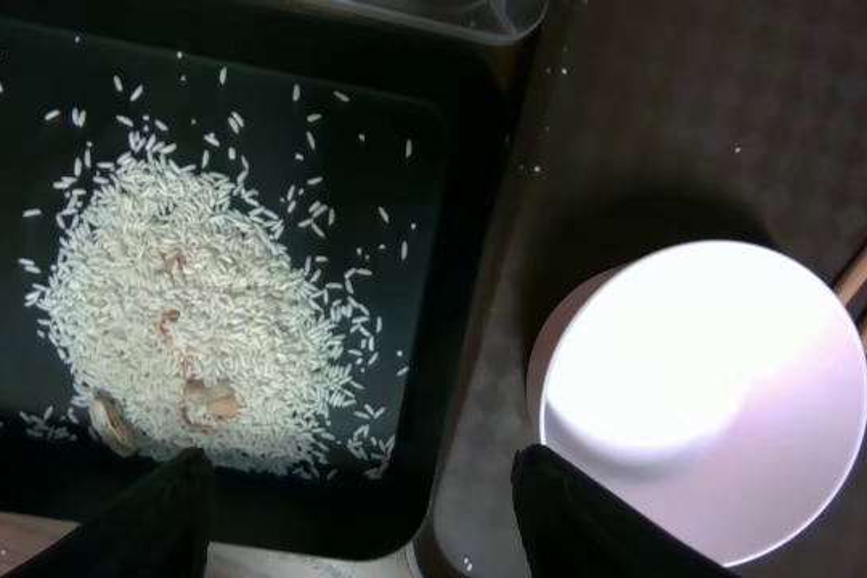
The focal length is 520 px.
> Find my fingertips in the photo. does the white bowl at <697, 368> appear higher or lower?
higher
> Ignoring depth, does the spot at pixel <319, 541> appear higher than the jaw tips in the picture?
no
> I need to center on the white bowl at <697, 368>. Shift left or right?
right
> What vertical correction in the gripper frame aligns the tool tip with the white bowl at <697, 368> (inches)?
down by 2
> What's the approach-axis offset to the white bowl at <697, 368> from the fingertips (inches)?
5
